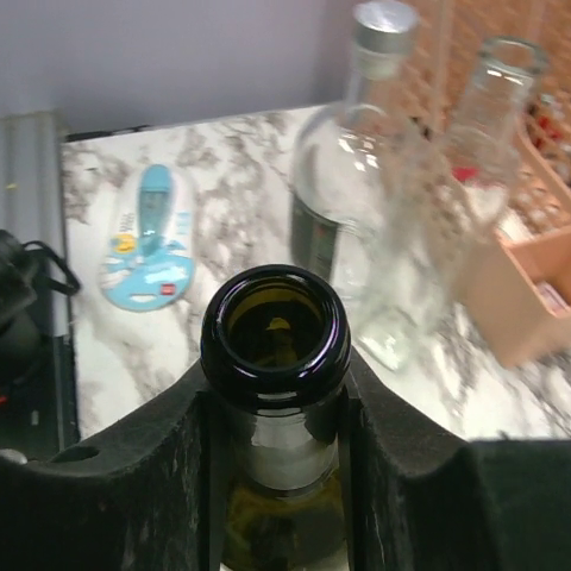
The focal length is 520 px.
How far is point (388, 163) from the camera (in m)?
0.334
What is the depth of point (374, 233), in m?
0.359
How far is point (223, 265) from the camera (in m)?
0.460
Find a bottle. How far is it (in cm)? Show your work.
Position in the image: (336, 217)
Opposite edges: (298, 139), (379, 153)
Size in pixels = sqrt((379 - 298)^2 + (153 - 139)^2) = 82 px
True size: about 5.7 cm
Depth = focal length * true size / size in pixels = 520 * 5.7 / 82 = 36.1 cm
